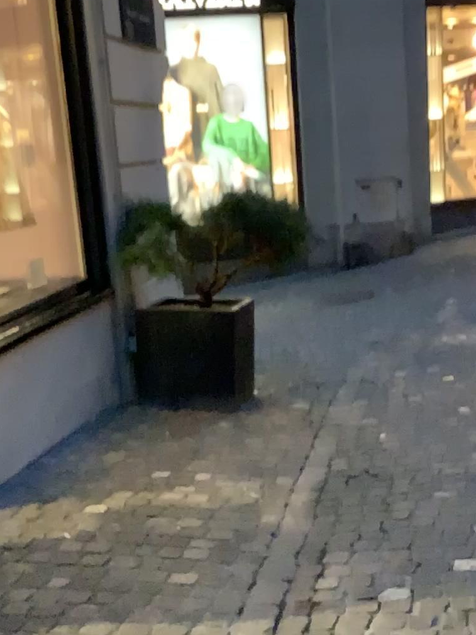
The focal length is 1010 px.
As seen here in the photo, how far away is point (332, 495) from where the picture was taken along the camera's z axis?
4.15 m

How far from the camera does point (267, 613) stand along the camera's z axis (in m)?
3.10

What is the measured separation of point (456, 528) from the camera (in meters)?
3.60

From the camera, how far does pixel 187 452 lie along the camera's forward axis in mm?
4853

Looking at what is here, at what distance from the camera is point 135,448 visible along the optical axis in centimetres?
493
